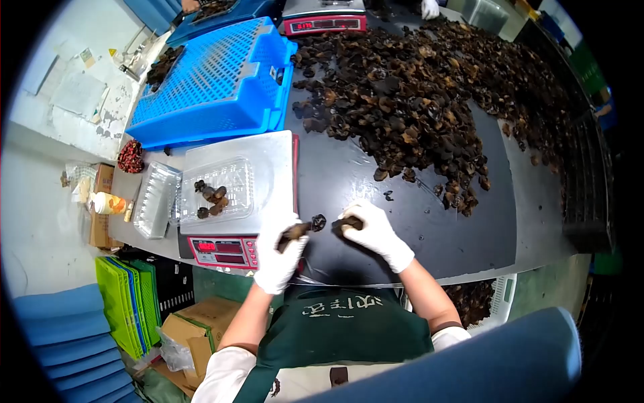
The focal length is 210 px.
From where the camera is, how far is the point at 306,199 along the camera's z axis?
19.92 inches

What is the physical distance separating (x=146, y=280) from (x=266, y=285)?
3.806ft

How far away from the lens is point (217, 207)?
0.40 meters

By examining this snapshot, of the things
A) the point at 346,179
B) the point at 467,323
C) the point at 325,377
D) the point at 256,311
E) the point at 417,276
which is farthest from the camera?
the point at 467,323

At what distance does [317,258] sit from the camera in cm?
47.8

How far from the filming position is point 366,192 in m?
0.48

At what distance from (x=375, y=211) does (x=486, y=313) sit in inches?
38.68

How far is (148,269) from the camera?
95.3cm

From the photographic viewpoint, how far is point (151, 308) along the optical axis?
85.7cm

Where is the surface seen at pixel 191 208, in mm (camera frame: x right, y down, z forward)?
(-292, 9, 427)

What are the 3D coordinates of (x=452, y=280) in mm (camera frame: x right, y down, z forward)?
(373, 206, 439)

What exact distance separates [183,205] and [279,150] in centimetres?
27.2

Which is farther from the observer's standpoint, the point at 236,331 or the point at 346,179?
the point at 346,179

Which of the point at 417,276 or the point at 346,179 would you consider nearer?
the point at 417,276

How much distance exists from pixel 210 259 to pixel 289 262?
0.29 m

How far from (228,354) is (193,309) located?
992 mm

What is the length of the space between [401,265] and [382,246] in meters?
0.05

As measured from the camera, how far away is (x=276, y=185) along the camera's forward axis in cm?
40.5

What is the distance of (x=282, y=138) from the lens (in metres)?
0.42

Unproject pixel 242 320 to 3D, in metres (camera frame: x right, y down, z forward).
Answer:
(-0.128, 0.207, 0.309)

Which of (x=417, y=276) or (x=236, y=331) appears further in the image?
(x=417, y=276)

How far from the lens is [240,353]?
9.94 inches

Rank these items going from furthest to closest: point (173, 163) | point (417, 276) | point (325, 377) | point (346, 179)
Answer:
point (173, 163), point (346, 179), point (417, 276), point (325, 377)
